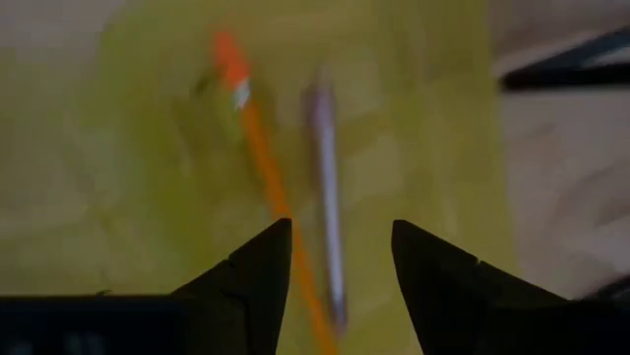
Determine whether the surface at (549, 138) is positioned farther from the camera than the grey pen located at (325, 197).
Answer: yes
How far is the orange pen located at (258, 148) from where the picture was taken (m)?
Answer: approximately 0.155 meters
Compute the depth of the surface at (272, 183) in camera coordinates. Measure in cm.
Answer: approximately 16.1 centimeters
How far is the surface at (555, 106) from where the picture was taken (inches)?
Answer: approximately 8.2 inches
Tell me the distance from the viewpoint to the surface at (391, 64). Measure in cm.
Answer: approximately 16.7 centimeters
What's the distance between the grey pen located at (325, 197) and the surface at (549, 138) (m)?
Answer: approximately 0.161 meters
